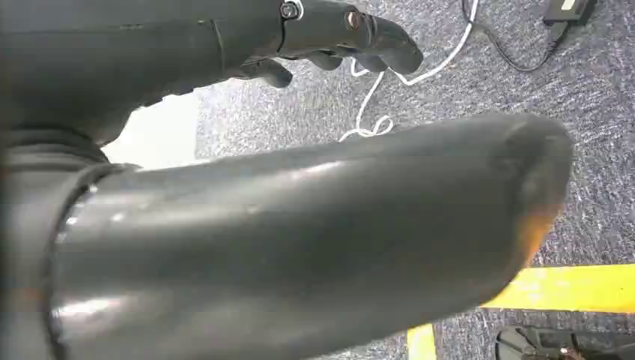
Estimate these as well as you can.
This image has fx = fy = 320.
<question>So is pixel (520, 19) further from the camera than 1 metre, would you say? (yes/no)</question>
<answer>No.</answer>
<question>Which is nearer to the camera, would you say: pixel (530, 343) or pixel (237, 110)?</question>
<answer>Pixel (530, 343).</answer>
<question>Is pixel (206, 99) more than 0.8 metres from where the picture was taken? (yes/no)</question>
<answer>Yes.</answer>
<question>What is the depth value of pixel (494, 58)? Measure in m.</question>
<answer>~0.565 metres.</answer>
<question>How far does pixel (530, 343) sit from pixel (494, 58)? Measure in m.</question>
<answer>~0.459 metres.</answer>
<question>in the picture how much farther away pixel (493, 53) is than pixel (569, 43)
Measure in m.</question>
<answer>~0.089 metres.</answer>
<question>From pixel (520, 19), how far is pixel (237, 110)? Measure in m.</question>
<answer>~0.938 metres.</answer>
<question>Determine the distance from pixel (206, 99) to pixel (569, 43). Measure in m.</question>
<answer>~1.315 metres.</answer>
